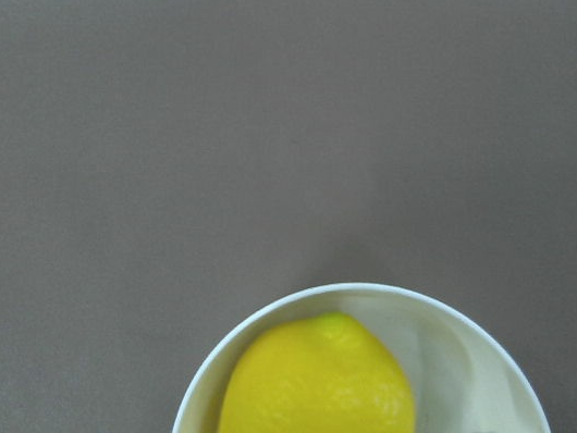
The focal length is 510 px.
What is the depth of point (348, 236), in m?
0.205
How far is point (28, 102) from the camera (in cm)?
21.7
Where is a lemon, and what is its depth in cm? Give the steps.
Pixel: (318, 373)
Endpoints: (233, 372), (403, 372)
Apparent span = 403 − 233 = 170 px
Real span ≈ 5.7 cm
Distance from the camera = focal length × real span ÷ apparent span = 510 × 5.7 ÷ 170 = 17.1 cm
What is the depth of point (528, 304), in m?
0.199
